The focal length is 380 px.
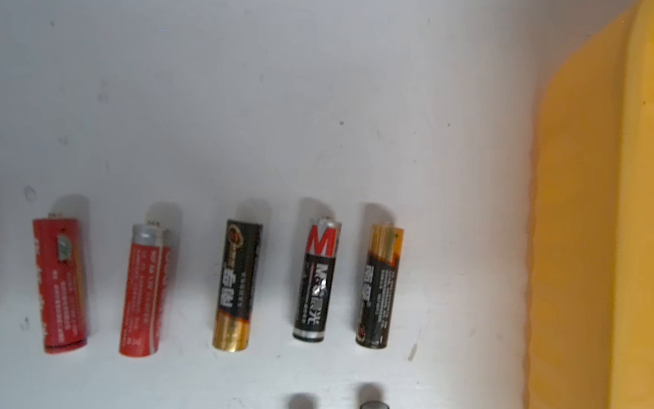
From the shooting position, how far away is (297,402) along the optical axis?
16.0 centimetres

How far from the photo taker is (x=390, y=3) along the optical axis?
0.173 metres

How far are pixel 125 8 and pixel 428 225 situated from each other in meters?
0.150

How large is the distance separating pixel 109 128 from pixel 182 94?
0.031m

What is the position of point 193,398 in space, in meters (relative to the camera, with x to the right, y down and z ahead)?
(-0.056, 0.078, 0.159)

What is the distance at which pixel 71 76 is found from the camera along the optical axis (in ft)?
0.542

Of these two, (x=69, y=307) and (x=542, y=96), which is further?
(x=542, y=96)

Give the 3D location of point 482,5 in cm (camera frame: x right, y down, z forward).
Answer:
(7.1, -8.4, 17.4)

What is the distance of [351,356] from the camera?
16.2 cm

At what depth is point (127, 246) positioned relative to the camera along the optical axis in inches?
6.37

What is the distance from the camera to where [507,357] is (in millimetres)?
165

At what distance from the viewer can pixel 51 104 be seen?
0.539 ft

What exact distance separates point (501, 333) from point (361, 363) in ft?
0.223

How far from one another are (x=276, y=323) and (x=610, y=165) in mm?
135

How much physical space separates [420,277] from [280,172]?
7.6 cm

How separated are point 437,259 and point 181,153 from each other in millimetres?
118

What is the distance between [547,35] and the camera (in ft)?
0.573

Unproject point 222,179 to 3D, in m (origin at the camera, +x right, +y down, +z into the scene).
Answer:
(-0.043, -0.009, 0.165)

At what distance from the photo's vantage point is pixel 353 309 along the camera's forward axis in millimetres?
164
